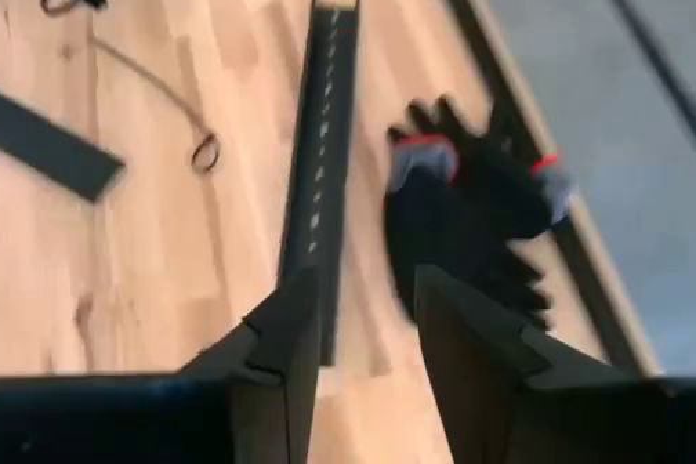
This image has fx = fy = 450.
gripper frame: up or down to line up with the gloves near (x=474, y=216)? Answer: down
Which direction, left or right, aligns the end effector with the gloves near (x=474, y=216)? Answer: right
